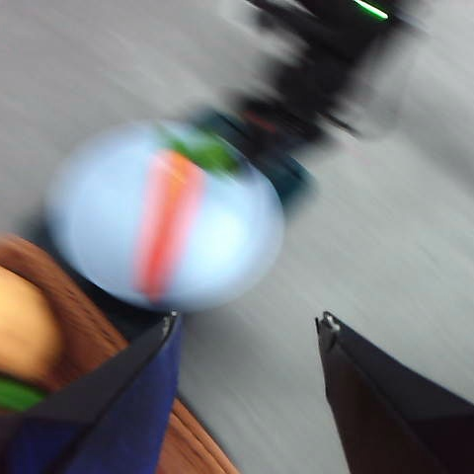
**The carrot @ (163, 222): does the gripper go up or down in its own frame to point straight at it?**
Down.

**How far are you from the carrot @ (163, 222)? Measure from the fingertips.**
0.336m.

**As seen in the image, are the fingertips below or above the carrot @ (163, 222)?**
Below.

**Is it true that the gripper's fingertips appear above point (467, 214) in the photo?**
No.

